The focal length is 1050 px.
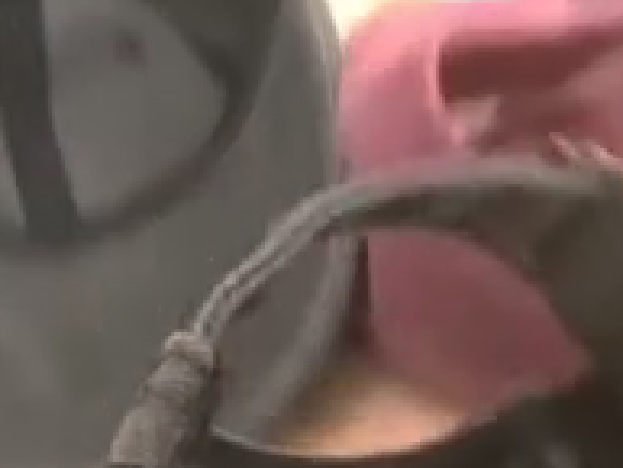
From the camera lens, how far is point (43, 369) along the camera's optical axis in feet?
0.82

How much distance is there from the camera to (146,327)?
0.869 feet

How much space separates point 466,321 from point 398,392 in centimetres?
3.1

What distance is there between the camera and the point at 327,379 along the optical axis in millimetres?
253

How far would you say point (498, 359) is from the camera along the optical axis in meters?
0.23

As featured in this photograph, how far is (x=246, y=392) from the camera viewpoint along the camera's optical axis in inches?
8.75

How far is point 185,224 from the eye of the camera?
0.29 metres

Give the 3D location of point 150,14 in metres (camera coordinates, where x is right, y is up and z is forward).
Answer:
(-0.054, 0.072, 0.349)

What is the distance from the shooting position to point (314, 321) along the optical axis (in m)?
0.23

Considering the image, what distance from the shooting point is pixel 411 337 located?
23.9cm

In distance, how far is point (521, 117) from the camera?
0.859 feet

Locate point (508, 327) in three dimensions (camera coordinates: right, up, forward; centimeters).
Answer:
(3.8, -1.9, 22.2)

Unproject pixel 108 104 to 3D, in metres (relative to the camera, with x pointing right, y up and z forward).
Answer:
(-0.064, 0.041, 0.330)
